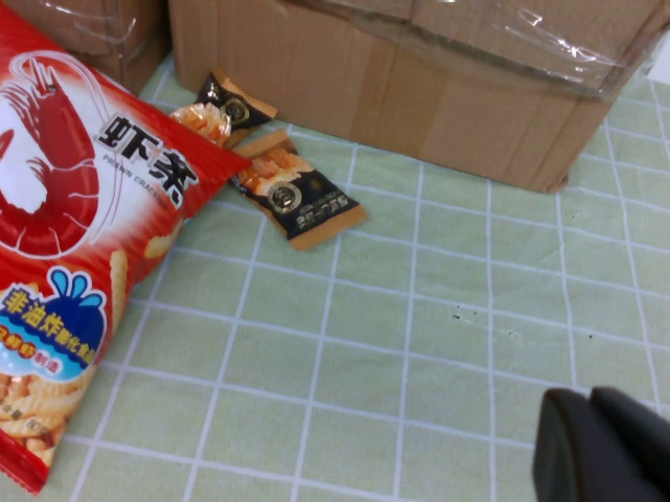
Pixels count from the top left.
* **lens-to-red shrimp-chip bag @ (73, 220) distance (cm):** 29.3
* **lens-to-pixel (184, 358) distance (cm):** 33.3
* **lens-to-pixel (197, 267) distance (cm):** 36.9
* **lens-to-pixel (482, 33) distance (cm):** 35.2
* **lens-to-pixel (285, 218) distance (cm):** 38.3
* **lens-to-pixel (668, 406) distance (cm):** 36.0
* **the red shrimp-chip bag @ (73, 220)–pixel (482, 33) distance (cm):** 23.5
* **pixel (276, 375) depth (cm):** 33.5
